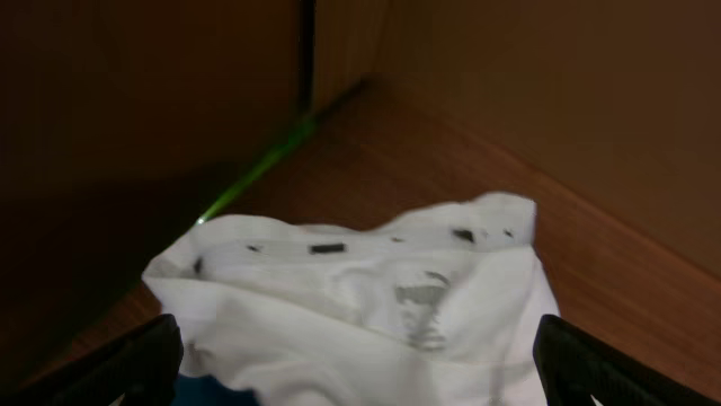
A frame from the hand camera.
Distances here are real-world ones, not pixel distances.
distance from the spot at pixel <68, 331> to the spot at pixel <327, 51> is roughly 333 millimeters
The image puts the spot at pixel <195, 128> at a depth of 299 millimeters.
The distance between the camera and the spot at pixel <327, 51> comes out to 368 millimeters.
